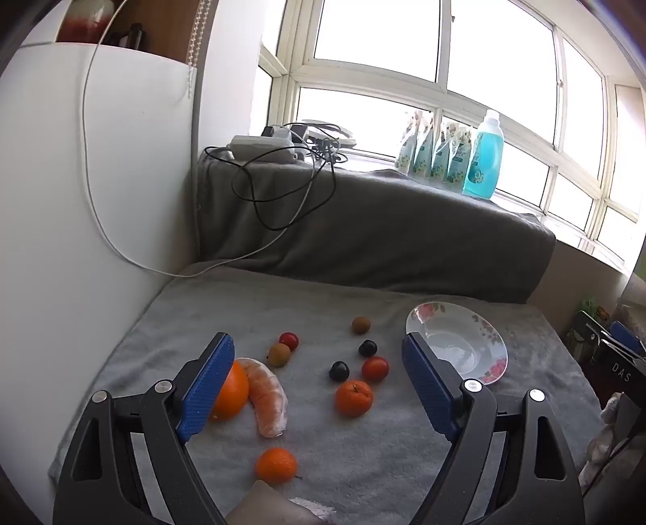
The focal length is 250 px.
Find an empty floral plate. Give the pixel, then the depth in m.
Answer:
(460, 343), 0.343 m

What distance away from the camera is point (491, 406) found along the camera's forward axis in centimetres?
5.6

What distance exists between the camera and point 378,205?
16.41 inches

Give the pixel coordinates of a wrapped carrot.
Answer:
(269, 398)

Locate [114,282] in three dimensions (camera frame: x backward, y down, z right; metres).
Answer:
(-0.251, 0.020, -0.274)

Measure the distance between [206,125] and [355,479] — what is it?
1.926ft

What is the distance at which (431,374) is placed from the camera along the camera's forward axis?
7.9cm

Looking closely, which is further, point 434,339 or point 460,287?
point 460,287

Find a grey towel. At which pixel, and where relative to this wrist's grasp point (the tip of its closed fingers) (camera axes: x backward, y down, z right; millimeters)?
(363, 465), offset (-52, 156, 45)

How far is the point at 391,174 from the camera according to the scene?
450 millimetres

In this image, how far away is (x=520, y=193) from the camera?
1066 millimetres

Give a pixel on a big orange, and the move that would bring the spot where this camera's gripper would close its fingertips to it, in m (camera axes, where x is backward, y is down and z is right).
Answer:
[232,392], offset (-0.072, 0.081, -0.080)

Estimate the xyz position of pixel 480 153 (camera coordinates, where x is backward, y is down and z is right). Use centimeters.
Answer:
(-63.4, -38.2, 54.2)

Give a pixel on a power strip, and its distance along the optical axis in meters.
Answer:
(267, 145), 0.416 meters

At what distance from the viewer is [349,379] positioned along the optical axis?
283mm

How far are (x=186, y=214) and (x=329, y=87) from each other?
36.89 inches

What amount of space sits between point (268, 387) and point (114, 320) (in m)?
0.235

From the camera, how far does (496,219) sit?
403 millimetres

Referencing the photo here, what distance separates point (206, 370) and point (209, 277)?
371 mm

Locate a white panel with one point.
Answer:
(81, 202)

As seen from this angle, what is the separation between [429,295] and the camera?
1.524 feet

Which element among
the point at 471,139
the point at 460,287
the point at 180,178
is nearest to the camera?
the point at 180,178
